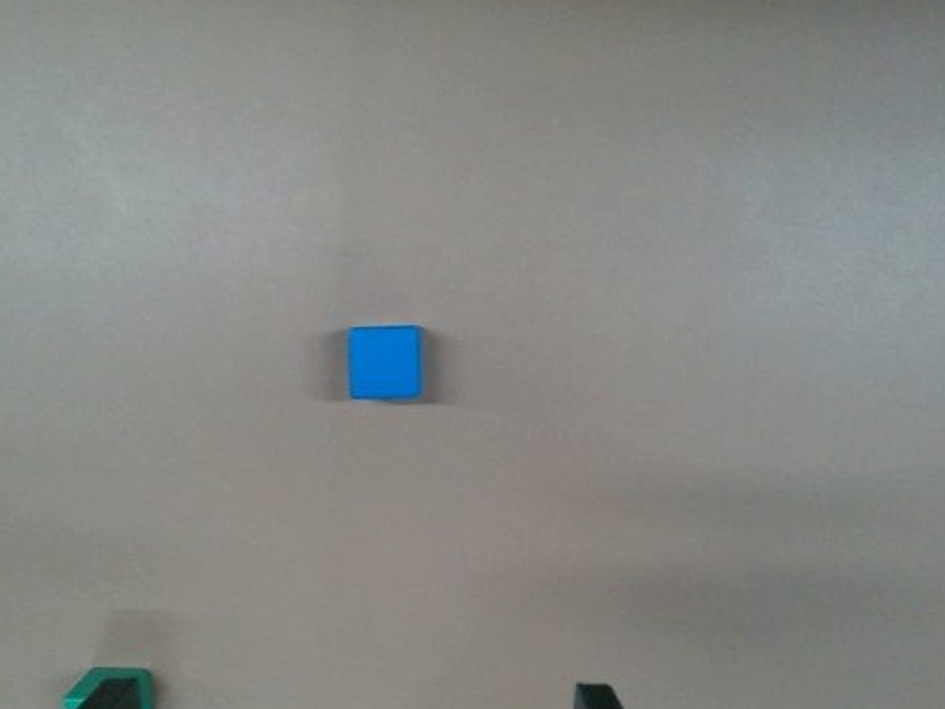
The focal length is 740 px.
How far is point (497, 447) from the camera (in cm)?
57.2
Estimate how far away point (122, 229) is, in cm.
55.0
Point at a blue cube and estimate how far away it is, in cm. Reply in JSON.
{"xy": [385, 354], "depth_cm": 51.5}
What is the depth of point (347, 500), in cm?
58.4
